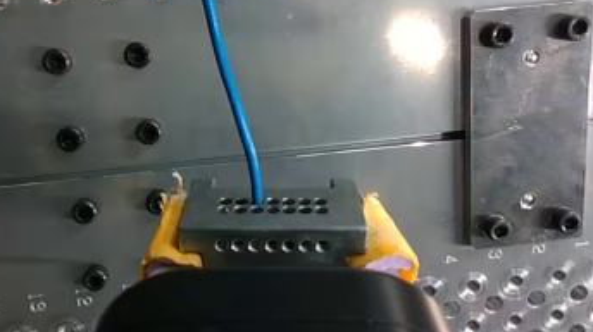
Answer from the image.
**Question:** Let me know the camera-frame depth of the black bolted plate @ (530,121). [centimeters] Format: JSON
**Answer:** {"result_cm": 21.3}

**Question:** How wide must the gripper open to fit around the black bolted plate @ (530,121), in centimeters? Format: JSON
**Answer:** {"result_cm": 5.1}

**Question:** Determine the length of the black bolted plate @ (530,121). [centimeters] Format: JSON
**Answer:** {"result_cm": 9.9}

